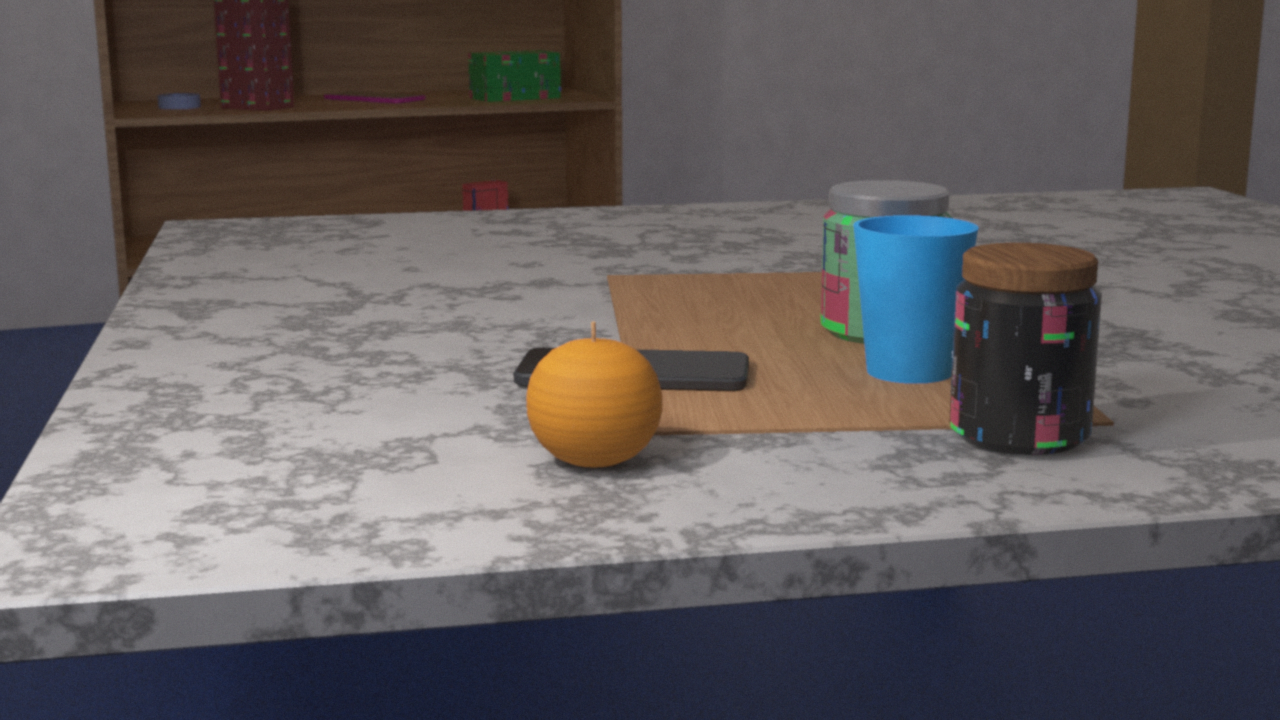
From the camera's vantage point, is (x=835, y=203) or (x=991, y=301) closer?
(x=991, y=301)

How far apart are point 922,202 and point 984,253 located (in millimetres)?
204

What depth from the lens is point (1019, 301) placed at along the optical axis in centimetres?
81.5

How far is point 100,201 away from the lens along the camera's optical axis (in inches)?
154.59

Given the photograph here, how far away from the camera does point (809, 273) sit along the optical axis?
4.265ft

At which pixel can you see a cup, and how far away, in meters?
(910,293), 0.953 meters

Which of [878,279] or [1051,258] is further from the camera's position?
[878,279]

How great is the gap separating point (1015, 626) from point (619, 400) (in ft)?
5.09

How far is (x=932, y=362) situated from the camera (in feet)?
3.18

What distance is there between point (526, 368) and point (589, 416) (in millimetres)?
194

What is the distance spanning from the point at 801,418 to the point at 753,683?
3.940 ft

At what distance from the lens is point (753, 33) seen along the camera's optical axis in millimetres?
4386

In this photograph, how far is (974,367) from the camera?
83.7 centimetres

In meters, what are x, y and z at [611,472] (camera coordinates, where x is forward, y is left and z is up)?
(0.819, 0.015, -0.058)

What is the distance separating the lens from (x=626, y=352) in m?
0.81

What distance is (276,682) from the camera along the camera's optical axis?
204.6 centimetres

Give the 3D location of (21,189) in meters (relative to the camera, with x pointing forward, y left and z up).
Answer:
(3.860, 1.508, 0.416)

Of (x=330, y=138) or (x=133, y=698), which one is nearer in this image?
(x=133, y=698)
